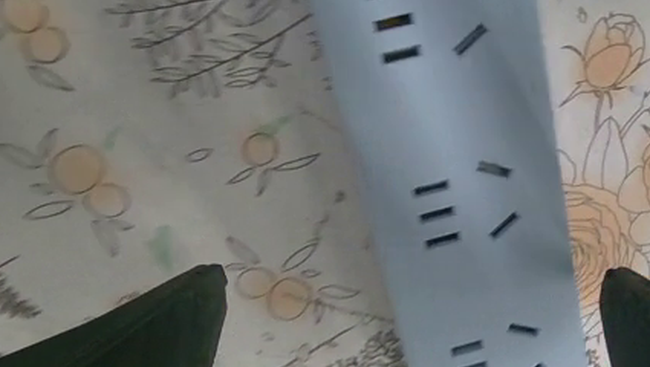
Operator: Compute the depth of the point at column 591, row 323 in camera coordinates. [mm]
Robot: Around 184 mm.
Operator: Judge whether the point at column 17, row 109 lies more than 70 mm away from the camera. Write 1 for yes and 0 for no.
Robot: 1
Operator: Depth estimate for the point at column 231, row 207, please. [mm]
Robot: Around 170 mm.
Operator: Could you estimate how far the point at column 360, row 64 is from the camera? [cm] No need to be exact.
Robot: Around 13 cm.
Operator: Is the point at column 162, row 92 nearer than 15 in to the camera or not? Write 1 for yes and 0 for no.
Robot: 1
